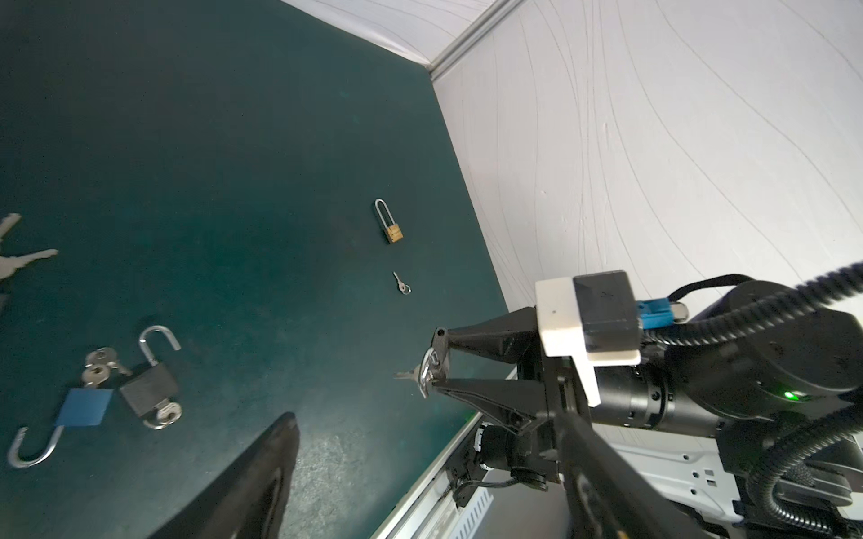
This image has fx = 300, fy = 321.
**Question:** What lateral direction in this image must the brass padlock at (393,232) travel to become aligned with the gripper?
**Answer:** Right

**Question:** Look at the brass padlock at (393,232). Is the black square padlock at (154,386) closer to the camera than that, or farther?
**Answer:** Closer

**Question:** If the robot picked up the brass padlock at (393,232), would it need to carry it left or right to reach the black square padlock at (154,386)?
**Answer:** Left

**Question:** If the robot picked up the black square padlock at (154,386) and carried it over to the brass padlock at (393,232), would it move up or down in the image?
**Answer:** Up

